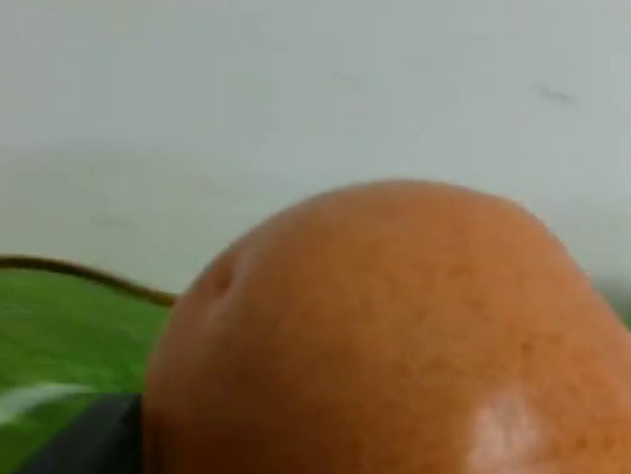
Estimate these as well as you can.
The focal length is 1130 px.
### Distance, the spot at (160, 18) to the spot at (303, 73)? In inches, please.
About 1.6 inches.

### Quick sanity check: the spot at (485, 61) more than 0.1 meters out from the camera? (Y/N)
Y

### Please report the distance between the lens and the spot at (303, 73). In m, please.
The camera is 0.286 meters from the spot at (303, 73).

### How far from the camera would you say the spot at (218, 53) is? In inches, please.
Looks like 11.5 inches.

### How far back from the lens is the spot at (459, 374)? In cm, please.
Roughly 8.8 centimeters from the viewpoint.

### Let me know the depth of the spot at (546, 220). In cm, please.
Estimated at 26.9 centimeters.

